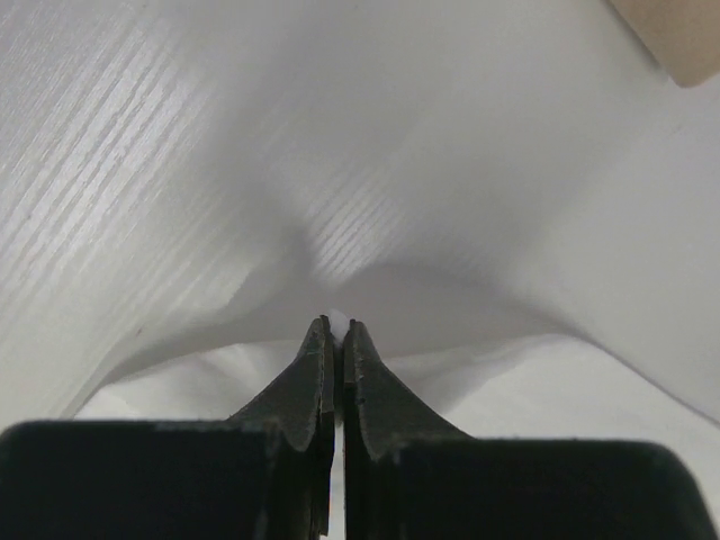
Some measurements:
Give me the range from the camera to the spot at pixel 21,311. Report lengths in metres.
0.156 m or so.

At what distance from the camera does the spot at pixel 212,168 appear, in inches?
6.1 in or so.

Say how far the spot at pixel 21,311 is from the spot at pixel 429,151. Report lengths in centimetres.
Somewhere around 14.7 cm.

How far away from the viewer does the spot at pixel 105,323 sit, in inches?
I'd estimate 6.5 in.

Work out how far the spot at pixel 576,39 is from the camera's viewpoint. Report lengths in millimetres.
Maybe 169 mm.

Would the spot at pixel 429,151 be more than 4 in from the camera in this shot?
Yes.

